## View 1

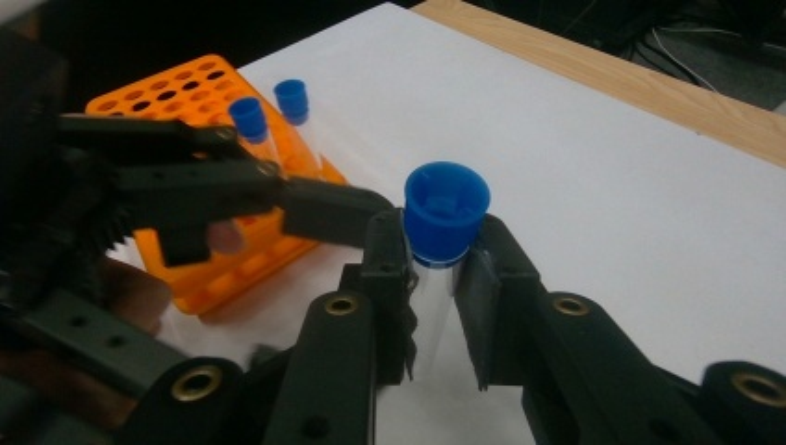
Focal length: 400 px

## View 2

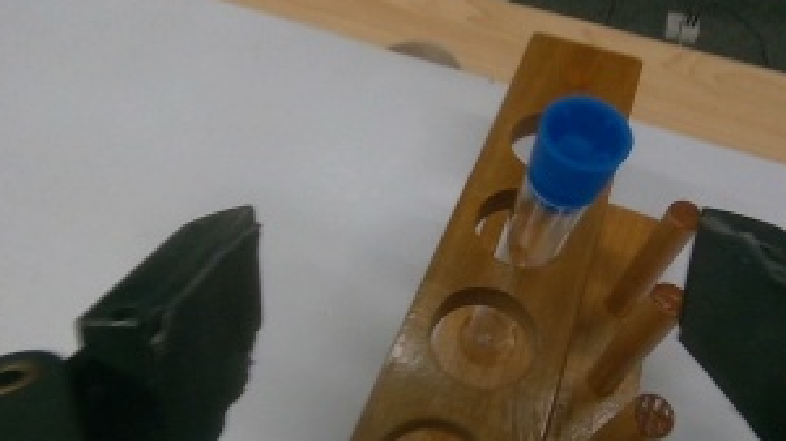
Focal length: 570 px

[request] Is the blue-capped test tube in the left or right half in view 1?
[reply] Left.
